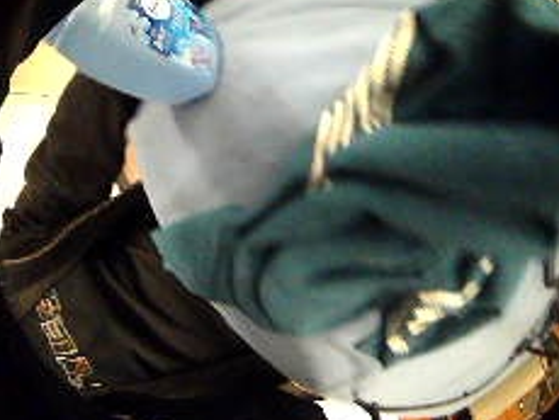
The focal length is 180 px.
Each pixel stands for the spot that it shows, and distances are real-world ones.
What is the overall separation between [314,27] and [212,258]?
176mm

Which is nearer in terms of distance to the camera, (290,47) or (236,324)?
(290,47)

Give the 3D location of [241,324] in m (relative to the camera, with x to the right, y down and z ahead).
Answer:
(-0.038, 0.112, 0.163)

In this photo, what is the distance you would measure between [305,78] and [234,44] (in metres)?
0.070

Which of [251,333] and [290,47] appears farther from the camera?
[251,333]

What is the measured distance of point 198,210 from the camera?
0.146 meters

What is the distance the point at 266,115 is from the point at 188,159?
0.076 meters

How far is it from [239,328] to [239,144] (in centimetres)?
17.1

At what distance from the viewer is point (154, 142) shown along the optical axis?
15.5 cm

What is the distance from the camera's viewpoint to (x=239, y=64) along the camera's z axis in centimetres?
10.8

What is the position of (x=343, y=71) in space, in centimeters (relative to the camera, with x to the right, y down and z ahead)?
(3.7, -8.2, 8.5)

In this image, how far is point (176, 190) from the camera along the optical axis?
15.3 cm

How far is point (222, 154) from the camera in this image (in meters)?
0.127

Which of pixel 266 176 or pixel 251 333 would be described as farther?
pixel 251 333

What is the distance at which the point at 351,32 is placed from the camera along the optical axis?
7.6 centimetres

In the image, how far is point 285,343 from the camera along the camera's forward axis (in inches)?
5.91

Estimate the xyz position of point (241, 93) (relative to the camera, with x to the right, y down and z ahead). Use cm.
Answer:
(-2.8, -8.0, 11.2)

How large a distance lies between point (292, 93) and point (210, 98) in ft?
0.222

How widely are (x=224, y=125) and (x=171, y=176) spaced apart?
0.239 feet

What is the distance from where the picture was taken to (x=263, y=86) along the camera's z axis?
0.345 feet

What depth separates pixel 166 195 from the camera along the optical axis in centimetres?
15.9
